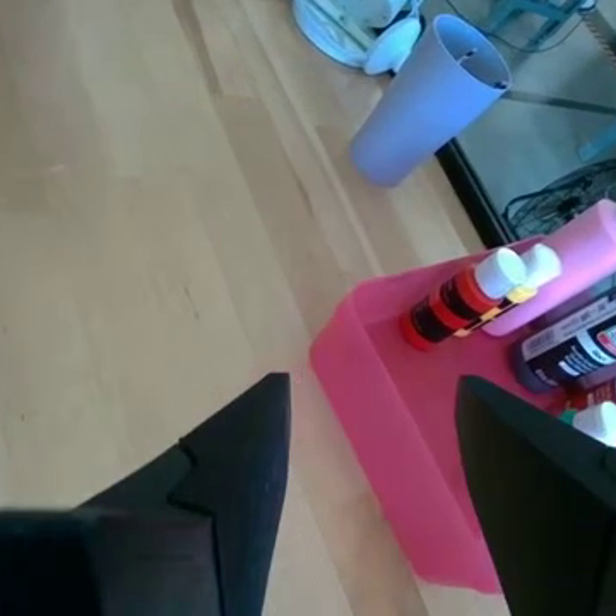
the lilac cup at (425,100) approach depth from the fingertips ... 14.0 inches
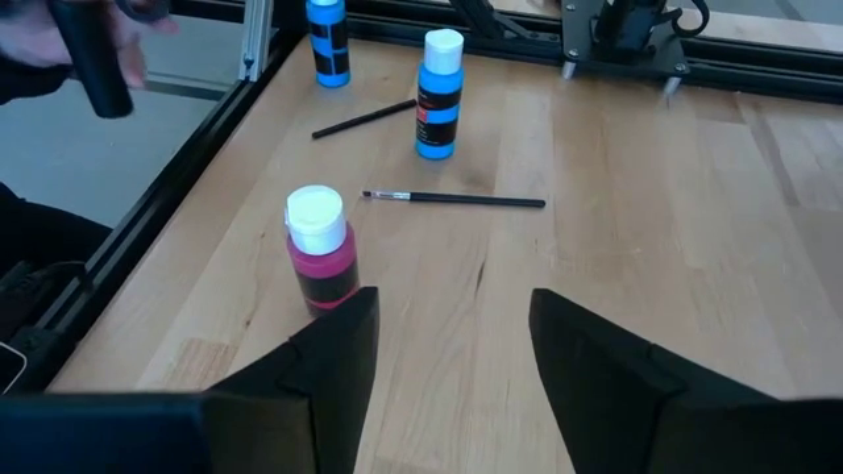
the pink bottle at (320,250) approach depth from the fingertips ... 3.6 inches
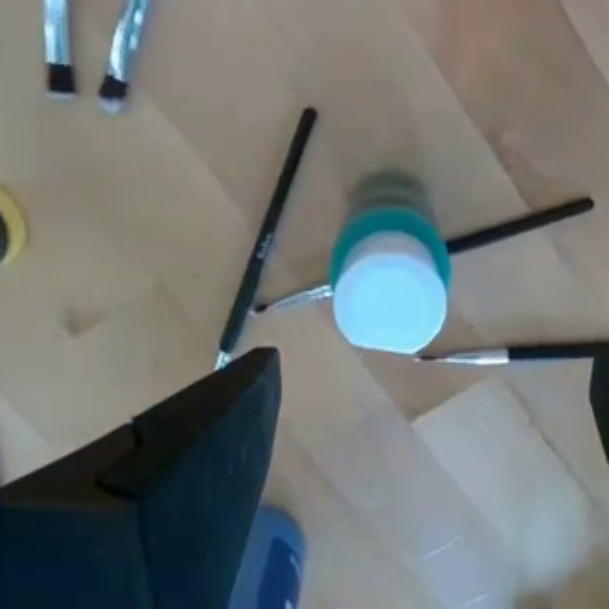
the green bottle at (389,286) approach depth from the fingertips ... 1.4 inches
